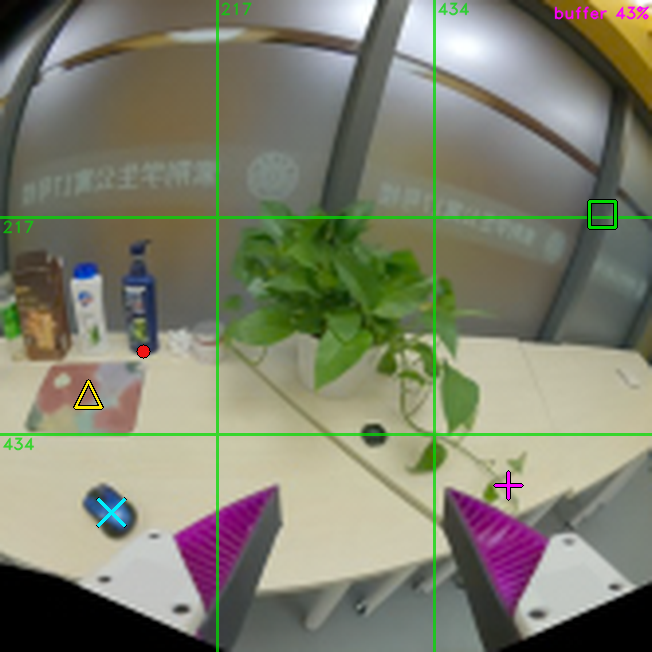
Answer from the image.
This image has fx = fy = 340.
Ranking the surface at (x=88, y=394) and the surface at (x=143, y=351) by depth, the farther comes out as the surface at (x=143, y=351).
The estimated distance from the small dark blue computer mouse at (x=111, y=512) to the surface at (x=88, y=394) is 29.8 cm.
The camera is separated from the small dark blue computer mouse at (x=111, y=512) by 32.3 cm.
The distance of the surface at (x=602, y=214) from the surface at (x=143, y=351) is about 154.5 cm.
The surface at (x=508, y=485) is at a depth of 51.9 cm.
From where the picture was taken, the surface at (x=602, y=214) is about 93.8 cm away.
